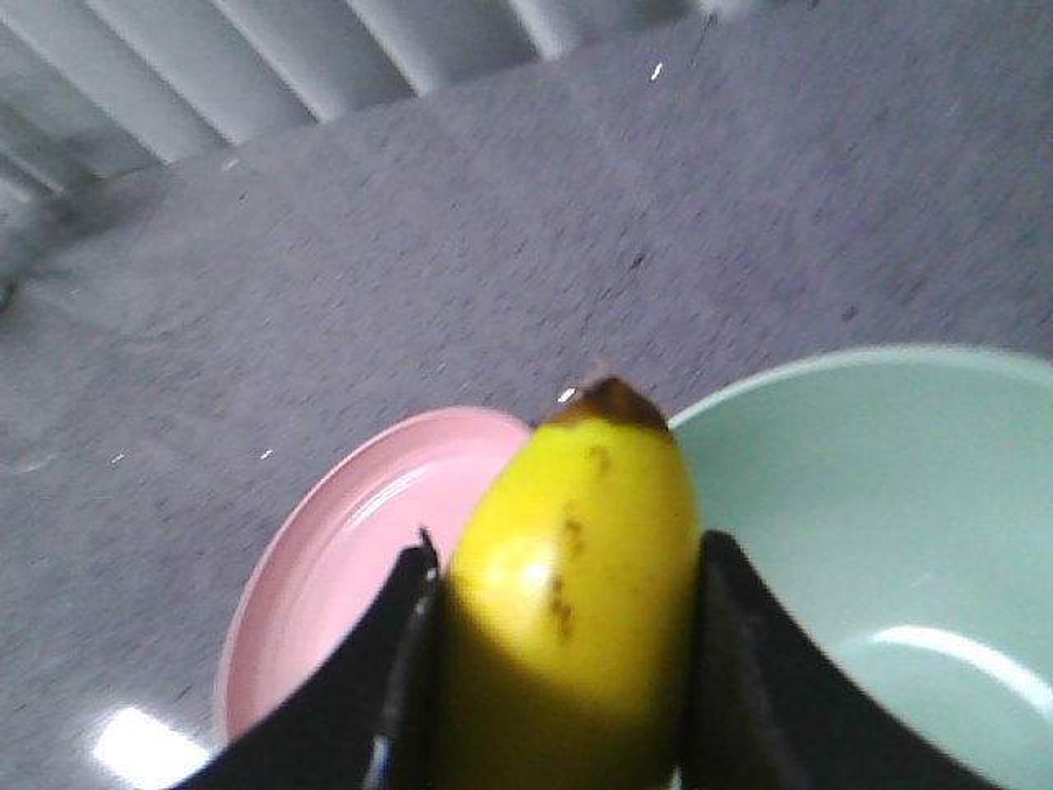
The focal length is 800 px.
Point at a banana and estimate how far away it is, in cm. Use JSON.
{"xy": [568, 591], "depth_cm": 9.2}
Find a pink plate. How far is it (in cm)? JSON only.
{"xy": [418, 476], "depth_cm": 43.1}
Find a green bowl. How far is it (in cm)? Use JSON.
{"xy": [879, 478], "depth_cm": 25.2}
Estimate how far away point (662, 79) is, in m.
0.53
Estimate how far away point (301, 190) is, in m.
0.74
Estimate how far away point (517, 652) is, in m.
0.09
